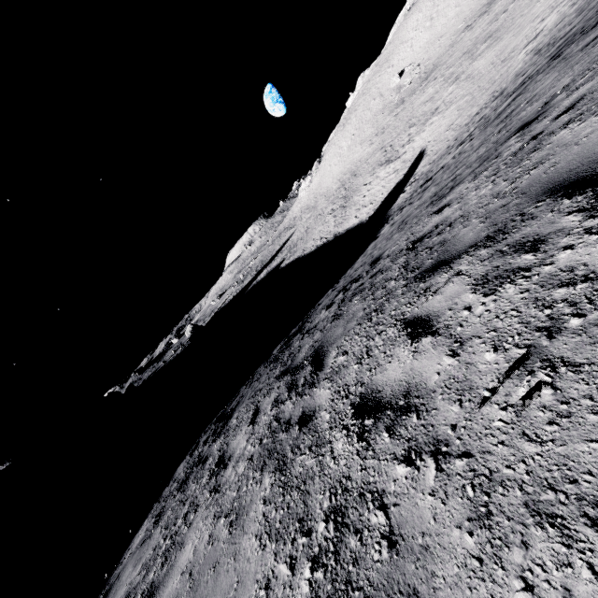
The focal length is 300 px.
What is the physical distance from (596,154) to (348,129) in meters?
78.4

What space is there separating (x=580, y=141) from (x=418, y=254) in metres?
2.42

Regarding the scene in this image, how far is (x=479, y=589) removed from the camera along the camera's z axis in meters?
1.37

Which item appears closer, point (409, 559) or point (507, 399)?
point (409, 559)

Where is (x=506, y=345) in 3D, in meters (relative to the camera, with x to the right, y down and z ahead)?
(1.49, 0.33, 2.15)

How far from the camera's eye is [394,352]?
11.0 feet

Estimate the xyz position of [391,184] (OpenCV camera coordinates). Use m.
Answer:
(10.11, -12.57, 32.84)

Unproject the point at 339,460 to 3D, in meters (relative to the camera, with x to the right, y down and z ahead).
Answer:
(0.39, 1.55, 2.87)

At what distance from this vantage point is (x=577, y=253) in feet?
7.11

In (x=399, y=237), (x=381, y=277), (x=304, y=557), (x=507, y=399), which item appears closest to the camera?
(x=507, y=399)

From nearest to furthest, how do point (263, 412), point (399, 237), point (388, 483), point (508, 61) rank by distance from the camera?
1. point (388, 483)
2. point (263, 412)
3. point (399, 237)
4. point (508, 61)

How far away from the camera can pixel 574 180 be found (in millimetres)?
2777

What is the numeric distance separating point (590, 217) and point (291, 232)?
3070 inches

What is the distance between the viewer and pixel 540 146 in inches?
165

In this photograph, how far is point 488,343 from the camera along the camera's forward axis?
7.55 ft

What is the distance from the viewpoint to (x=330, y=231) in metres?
43.4

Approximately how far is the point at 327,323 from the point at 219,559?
15.5 feet

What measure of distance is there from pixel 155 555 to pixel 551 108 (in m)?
9.92

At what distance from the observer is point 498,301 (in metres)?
2.52

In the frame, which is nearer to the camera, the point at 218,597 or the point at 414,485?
the point at 414,485

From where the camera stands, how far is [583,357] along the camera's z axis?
1662 mm

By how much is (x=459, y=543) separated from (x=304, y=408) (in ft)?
9.62
